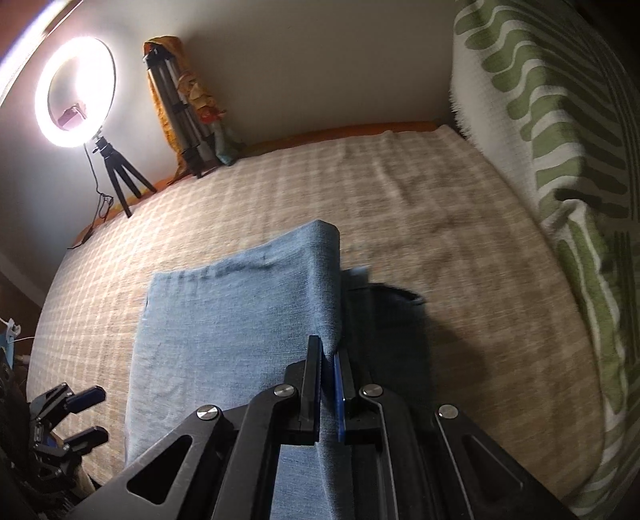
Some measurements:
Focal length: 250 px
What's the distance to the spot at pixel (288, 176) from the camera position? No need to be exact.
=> Somewhere near 36 centimetres.
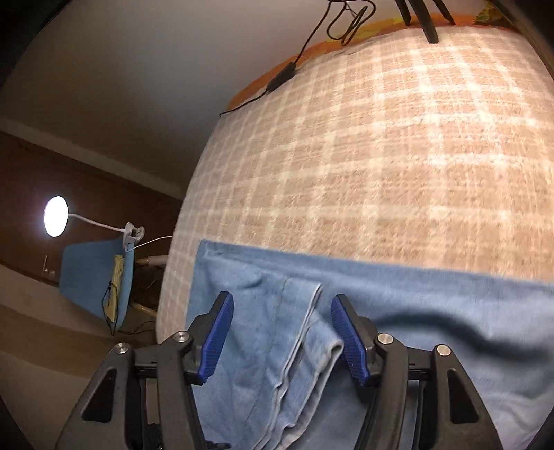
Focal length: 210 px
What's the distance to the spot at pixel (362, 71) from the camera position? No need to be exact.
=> Somewhere near 18 centimetres.
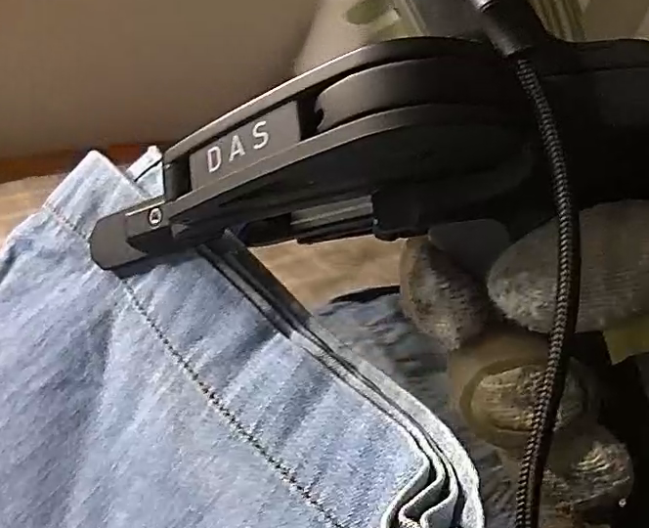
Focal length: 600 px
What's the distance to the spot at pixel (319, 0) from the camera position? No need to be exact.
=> Somewhere near 67 centimetres.
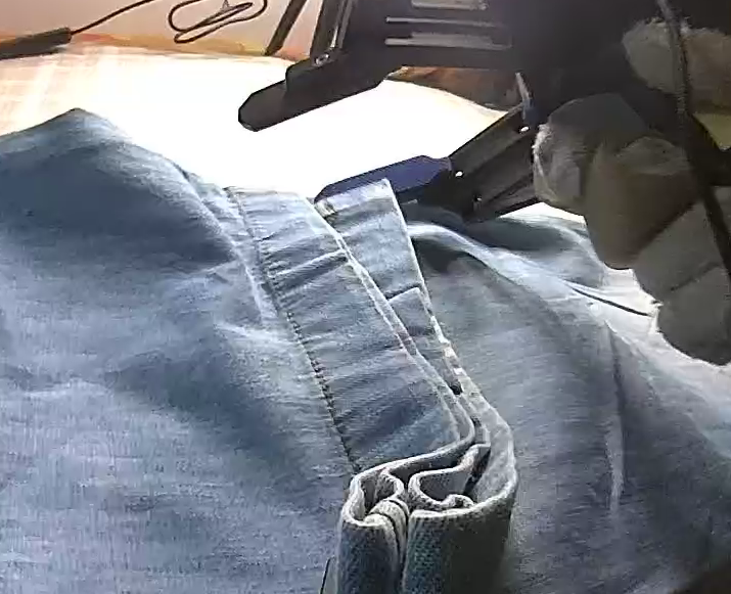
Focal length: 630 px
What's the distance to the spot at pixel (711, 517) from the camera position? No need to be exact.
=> Somewhere near 16 centimetres.
